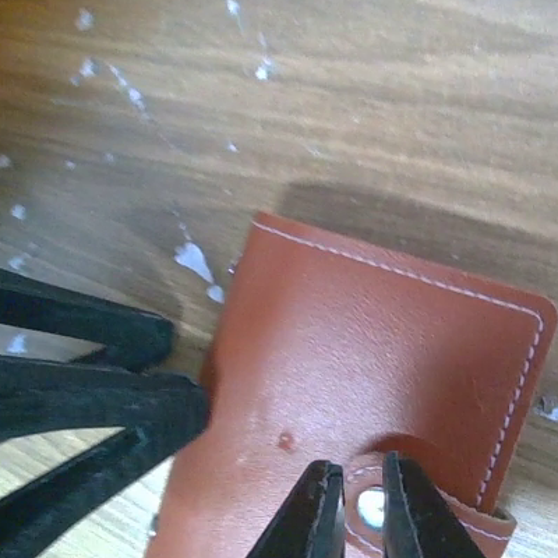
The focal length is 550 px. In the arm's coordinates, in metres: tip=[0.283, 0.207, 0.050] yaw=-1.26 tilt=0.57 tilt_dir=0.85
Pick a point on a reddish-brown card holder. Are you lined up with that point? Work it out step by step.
Reddish-brown card holder: pixel (356, 349)
Where the gripper would land: (390, 463)
Gap right in the picture ≈ -0.008 m
Gap up in the picture ≈ 0.024 m
Picture right, in the arm's axes = (cos(yaw), sin(yaw)) = (cos(-1.26), sin(-1.26)) = (0.306, -0.952)
Picture up, in the arm's axes = (-sin(yaw), cos(yaw)) = (0.952, 0.306)
Move = gap right · picture right + gap up · picture up = -0.008 · (0.306, -0.952) + 0.024 · (0.952, 0.306) = (0.020, 0.015) m
Target = tip + move = (0.283, 0.207) + (0.020, 0.015) = (0.303, 0.222) m
Length of the move = √(0.020² + 0.015²) = 0.025 m
Lined up (within 0.02 m)? 0.025 ≥ 0.02, so no
